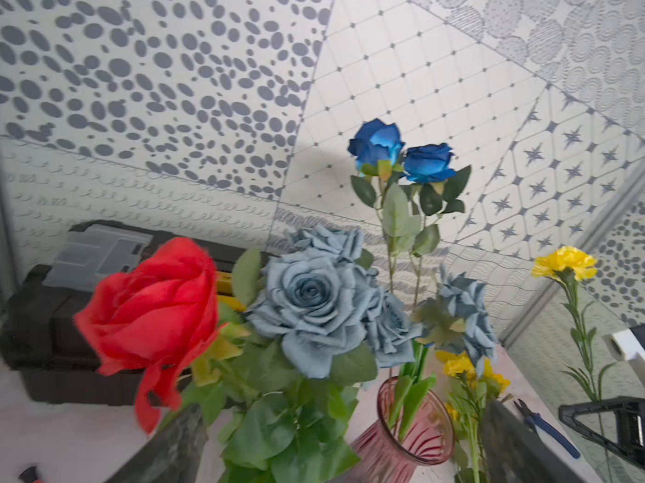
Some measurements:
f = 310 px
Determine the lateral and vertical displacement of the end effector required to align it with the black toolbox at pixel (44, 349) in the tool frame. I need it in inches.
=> It's 13.6 in left and 6.8 in down.
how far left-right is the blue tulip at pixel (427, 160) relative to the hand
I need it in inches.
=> It comes to 3.9 in right.
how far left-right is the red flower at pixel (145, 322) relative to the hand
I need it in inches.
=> It comes to 3.5 in left.
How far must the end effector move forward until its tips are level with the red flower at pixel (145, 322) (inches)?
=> 1.9 in in the pointing direction.
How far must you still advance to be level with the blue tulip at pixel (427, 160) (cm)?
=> 30.6 cm more.
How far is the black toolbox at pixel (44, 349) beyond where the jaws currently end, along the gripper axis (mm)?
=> I'd say 205 mm.
